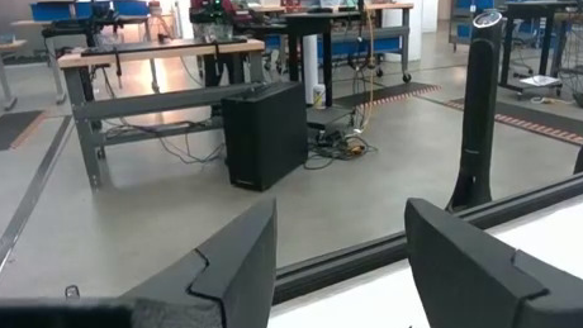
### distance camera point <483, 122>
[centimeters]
Point <483, 122> sits about 184.0 cm away.

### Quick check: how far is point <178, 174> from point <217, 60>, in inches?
Roughly 31.7 in in a straight line.

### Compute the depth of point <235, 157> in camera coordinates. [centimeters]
Close to 249.3 cm.

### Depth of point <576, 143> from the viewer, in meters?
Roughly 2.890 m.

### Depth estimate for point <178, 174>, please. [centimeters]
Estimated at 278.4 cm.

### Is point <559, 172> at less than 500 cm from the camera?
Yes.

